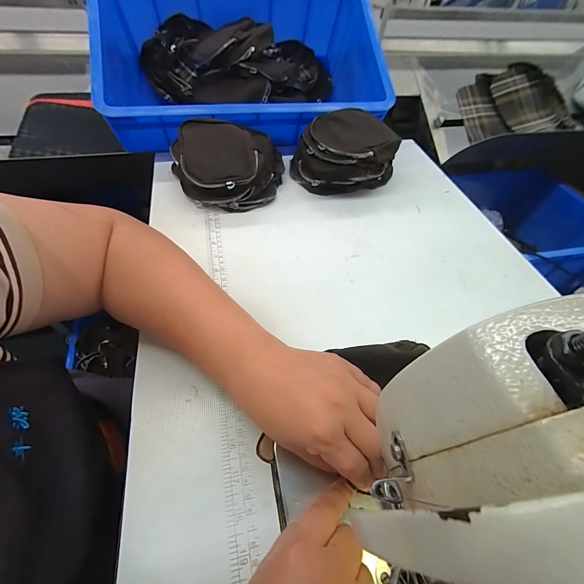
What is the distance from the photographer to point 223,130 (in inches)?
18.11

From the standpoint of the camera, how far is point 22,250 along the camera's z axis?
215mm

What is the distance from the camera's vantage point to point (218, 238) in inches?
16.00

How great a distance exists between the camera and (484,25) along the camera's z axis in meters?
0.883

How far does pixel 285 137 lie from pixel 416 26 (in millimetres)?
651

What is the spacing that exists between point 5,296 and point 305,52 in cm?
81.7

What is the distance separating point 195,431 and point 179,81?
741 mm

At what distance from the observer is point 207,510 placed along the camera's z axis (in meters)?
0.225

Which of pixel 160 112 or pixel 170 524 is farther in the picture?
pixel 160 112

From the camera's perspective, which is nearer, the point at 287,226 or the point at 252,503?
the point at 252,503

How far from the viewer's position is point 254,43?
526mm

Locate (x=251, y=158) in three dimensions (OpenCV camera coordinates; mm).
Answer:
(-60, -199, 427)

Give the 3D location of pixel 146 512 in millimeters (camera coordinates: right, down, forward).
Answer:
(-113, 172, 222)

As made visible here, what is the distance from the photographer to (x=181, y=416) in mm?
264

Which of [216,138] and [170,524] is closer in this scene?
[170,524]

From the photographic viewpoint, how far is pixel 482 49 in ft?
3.036

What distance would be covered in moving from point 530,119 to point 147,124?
1.014 meters

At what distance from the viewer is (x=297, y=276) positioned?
376mm

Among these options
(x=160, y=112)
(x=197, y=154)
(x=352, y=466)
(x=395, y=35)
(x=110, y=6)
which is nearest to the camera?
(x=352, y=466)

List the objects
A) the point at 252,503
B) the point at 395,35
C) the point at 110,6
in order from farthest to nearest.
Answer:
the point at 395,35
the point at 110,6
the point at 252,503

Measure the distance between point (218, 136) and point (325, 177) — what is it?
0.181 m

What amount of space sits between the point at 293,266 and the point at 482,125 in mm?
805

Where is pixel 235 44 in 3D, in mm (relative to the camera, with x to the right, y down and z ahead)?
(-106, -464, 536)
